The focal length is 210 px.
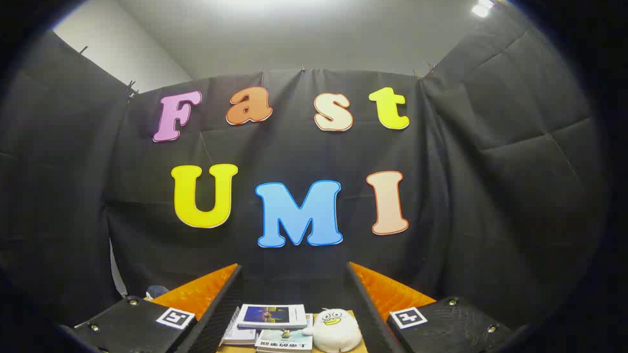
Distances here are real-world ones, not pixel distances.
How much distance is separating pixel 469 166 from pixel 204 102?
4.431ft

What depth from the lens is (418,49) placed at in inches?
76.63

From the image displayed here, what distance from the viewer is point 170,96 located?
1010mm

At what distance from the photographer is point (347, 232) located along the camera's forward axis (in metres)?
0.862

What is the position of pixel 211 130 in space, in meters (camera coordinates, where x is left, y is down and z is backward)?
(0.513, -0.275, -0.957)

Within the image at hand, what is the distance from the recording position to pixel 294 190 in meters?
0.894

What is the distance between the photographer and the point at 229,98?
1.011m

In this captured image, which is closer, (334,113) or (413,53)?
(334,113)

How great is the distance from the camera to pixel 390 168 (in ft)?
3.025

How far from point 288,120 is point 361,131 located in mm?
350

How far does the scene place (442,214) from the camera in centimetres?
79.5

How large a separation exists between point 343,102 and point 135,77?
2.184 meters

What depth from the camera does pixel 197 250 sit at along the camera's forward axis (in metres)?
0.806

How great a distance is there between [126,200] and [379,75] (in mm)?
1673

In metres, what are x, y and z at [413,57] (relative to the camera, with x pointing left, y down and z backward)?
(-1.330, -1.784, -2.099)

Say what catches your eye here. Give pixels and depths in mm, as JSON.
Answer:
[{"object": "white plush toy", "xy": [334, 330], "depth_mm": 446}]

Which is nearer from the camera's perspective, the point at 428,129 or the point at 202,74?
the point at 428,129

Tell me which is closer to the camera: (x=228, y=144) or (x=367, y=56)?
(x=228, y=144)
